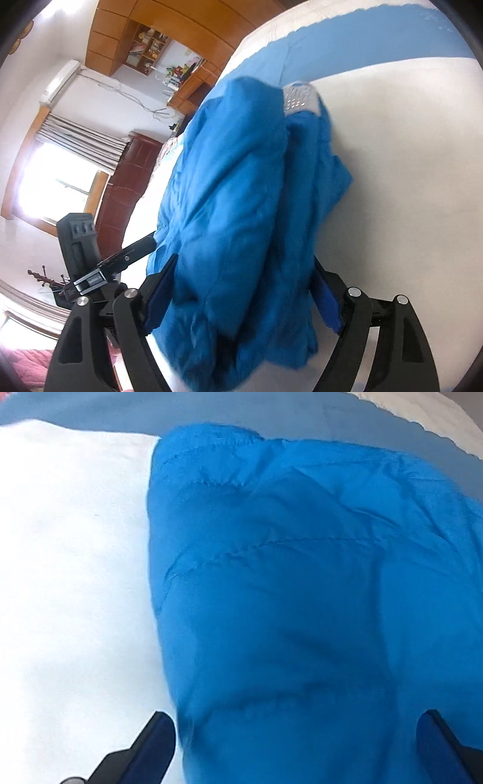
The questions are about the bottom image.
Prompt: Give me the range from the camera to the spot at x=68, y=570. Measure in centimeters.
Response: 19.8 cm

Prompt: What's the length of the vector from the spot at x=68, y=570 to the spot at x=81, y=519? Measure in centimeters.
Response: 4.3 cm

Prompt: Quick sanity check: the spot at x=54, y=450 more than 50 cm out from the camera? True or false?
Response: false

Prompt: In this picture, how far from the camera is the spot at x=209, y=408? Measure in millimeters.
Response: 338 mm

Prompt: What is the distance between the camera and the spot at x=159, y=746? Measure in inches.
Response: 3.9 in

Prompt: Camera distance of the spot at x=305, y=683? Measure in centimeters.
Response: 11.6 cm

